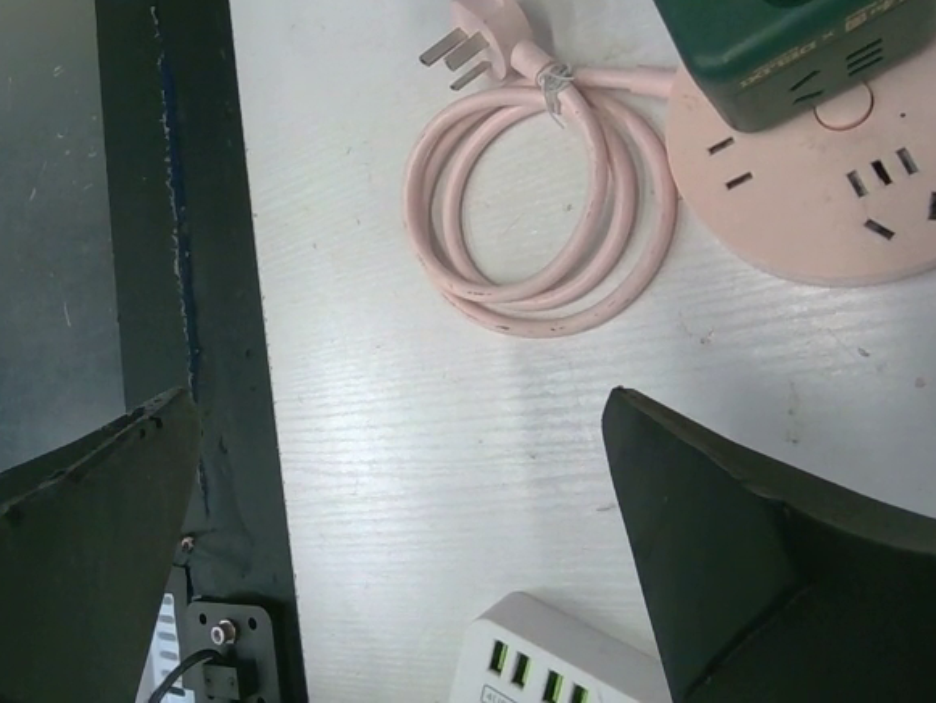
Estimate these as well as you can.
- Poking the socket at (x=851, y=195) so it drifts toward the plug at (x=490, y=33): left or right side, as the camera sees it?
1: right
2: left
- 1: right
- Numbering them 1 and 2 from the left in this photo, which gets number 1, the plug at (x=490, y=33) or the socket at (x=851, y=195)?
1: the socket
2: the plug
- 2: the plug
